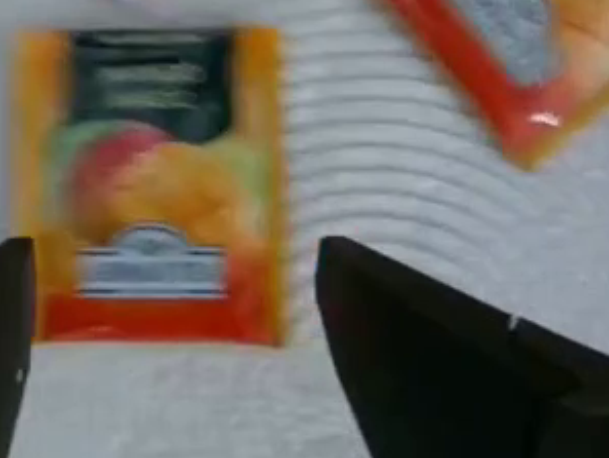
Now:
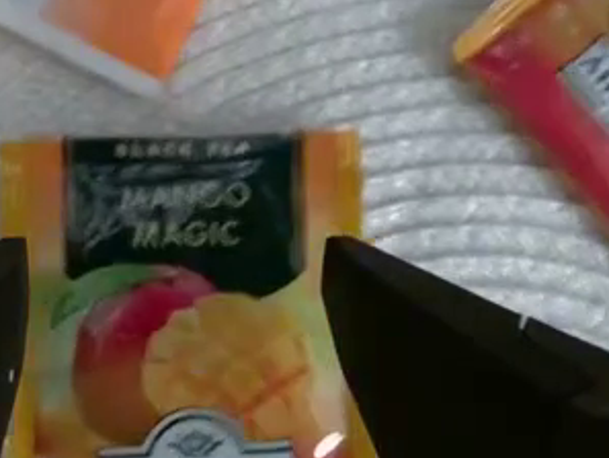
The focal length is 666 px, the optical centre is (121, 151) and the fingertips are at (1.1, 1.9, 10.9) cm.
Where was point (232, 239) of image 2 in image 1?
[181, 103]
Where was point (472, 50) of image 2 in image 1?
out of view
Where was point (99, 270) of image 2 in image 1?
[85, 122]
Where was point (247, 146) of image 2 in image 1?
[196, 39]
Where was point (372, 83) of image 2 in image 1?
out of view
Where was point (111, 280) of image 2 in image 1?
[94, 130]
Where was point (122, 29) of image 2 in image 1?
out of view
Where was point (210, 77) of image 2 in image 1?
out of view
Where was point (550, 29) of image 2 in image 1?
out of view
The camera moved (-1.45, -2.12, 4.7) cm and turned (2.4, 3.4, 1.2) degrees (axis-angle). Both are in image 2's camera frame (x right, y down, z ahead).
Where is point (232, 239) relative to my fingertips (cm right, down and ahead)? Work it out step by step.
In image 1: (181, 103)
Lens distortion: small
Without the rotation = (181, 103) rotated by (-2.4, -3.4, -1.2) degrees = (141, 130)
Shift in y = 130 - 239 = -109 px
Pixels from centre = 130 - 151 = -21 px
Depth = (focal length × move down - pixels from centre × move ahead) / shift = (666 × (-2.12) - (-21) × 4.7) / (-109) = (-1411.92 - (-98.7)) / (-109) = -1313.22 / (-109) = 12.0 cm
Right of the camera = (x - centre x) × depth / focal length = (232 - 121) × 12.0 / 666 = 2.0 cm
Down from the camera = (y - centre y) × depth / focal length = (239 - 151) × 12.0 / 666 = 1.6 cm
Offset = (right, down, depth) - fingertips = (2.0, 1.6, 12.0) - (1.1, 1.9, 10.9) = (0.9, -0.3, 1.1) cm
Between the fingers? maybe
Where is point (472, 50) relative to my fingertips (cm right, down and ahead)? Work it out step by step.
In image 1: out of view, so can't triangulate
Depth by eye ≈ 12.9 cm
Right of the camera = (x - centre x) × depth / focal length = (472 - 121) × 12.9 / 666 = 6.8 cm
Down from the camera = (y - centre y) × depth / focal length = (50 - 151) × 12.9 / 666 = -2.0 cm
Offset = (right, down, depth) - fingertips = (6.8, -2.0, 12.9) - (1.1, 1.9, 10.9) = (5.7, -3.9, 2.0) cm
Between the fingers? no
